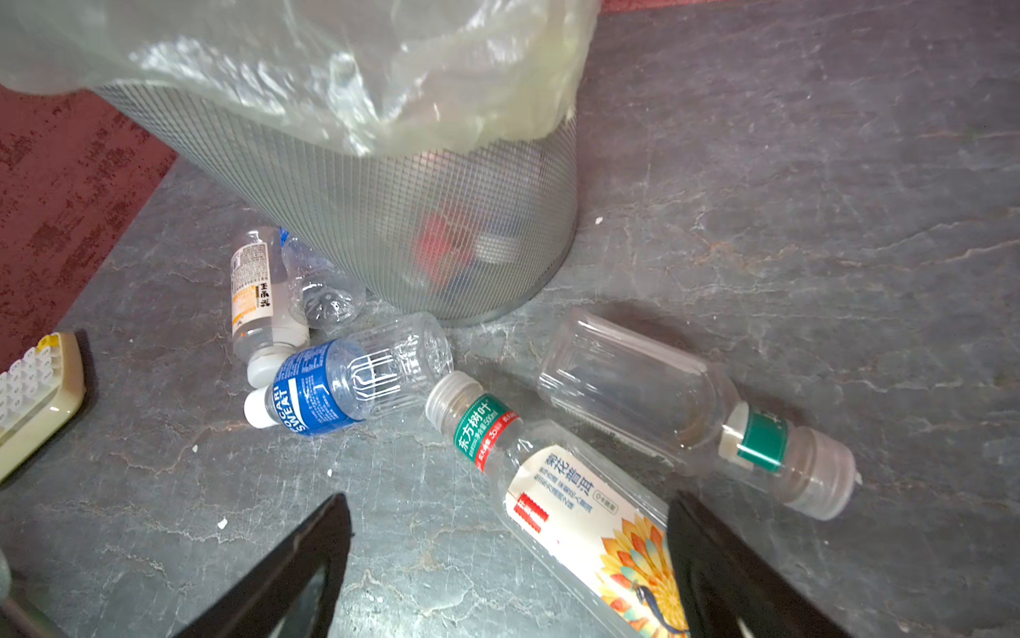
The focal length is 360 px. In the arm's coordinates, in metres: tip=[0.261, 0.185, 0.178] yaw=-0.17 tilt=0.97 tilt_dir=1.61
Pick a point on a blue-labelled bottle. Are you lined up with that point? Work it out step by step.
Blue-labelled bottle: pixel (373, 373)
Where the gripper would land if it went straight down: (559, 509)
Error right in the picture ~ -0.123 m
Error up in the picture ~ 0.078 m
Picture right, in the arm's axes = (cos(yaw), sin(yaw)) = (cos(-0.17), sin(-0.17)) = (0.986, -0.169)
Picture up, in the arm's axes = (-sin(yaw), cos(yaw)) = (0.169, 0.986)
Move = error right * picture right + error up * picture up = -0.123 * (0.986, -0.169) + 0.078 * (0.169, 0.986) = (-0.108, 0.098) m
New position = tip + move = (0.261, 0.185) + (-0.108, 0.098) = (0.153, 0.283) m
Distance to move = sqrt((-0.108)**2 + 0.098**2) = 0.146 m
Lined up (within 0.02 m)? 0.146 >= 0.02, so no
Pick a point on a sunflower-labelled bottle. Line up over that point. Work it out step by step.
Sunflower-labelled bottle: pixel (582, 514)
Where the gripper would land if it went straight down: (559, 509)
Error right in the picture ~ 0.012 m
Error up in the picture ~ -0.003 m
Picture right, in the arm's axes = (cos(yaw), sin(yaw)) = (cos(-0.17), sin(-0.17)) = (0.986, -0.169)
Picture up, in the arm's axes = (-sin(yaw), cos(yaw)) = (0.169, 0.986)
Move = error right * picture right + error up * picture up = 0.012 * (0.986, -0.169) + (-0.003) * (0.169, 0.986) = (0.011, -0.005) m
New position = tip + move = (0.261, 0.185) + (0.011, -0.005) = (0.272, 0.180) m
Distance to move = sqrt(0.011**2 + (-0.005)**2) = 0.012 m
Lined up to begin with (within 0.02 m)? 0.012 < 0.02, so yes
